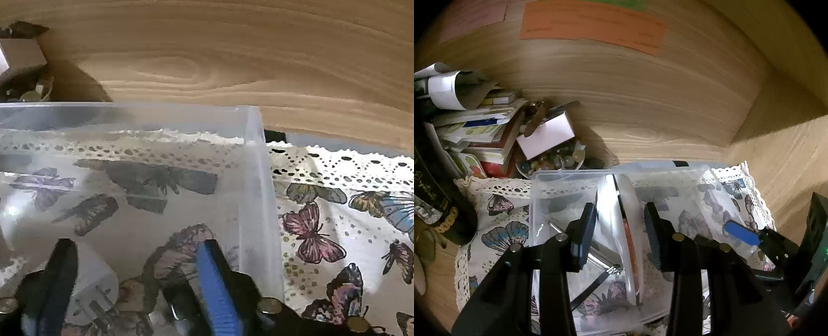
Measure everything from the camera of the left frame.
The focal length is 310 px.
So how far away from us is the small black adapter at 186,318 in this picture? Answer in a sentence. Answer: The z-distance from the camera to the small black adapter at 186,318 is 14.9 cm.
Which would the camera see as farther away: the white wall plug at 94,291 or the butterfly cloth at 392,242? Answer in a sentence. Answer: When the white wall plug at 94,291 and the butterfly cloth at 392,242 are compared by camera distance, the farther is the butterfly cloth.
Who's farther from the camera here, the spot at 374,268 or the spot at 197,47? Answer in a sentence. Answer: Of the spot at 374,268 and the spot at 197,47, the one with the larger depth is the spot at 197,47.
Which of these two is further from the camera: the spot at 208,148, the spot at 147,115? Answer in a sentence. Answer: Out of the spot at 208,148 and the spot at 147,115, the one further from the camera is the spot at 208,148.
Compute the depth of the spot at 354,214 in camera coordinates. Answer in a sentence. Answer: The camera sees the spot at 354,214 at a depth of 22.7 cm.
